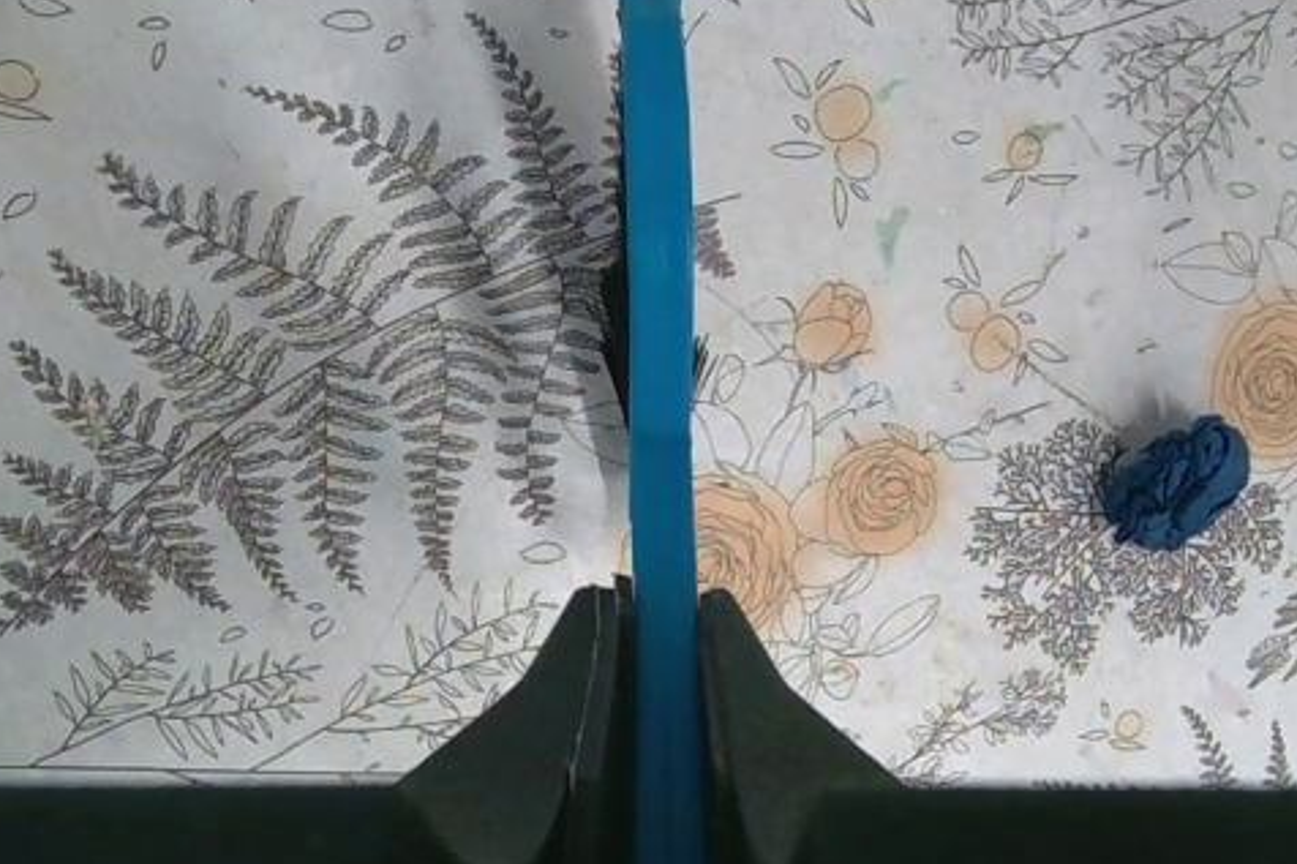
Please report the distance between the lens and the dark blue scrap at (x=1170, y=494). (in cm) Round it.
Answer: around 26 centimeters
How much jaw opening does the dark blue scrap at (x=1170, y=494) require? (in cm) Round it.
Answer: around 2 centimeters
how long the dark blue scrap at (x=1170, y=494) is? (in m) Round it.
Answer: around 0.03 meters
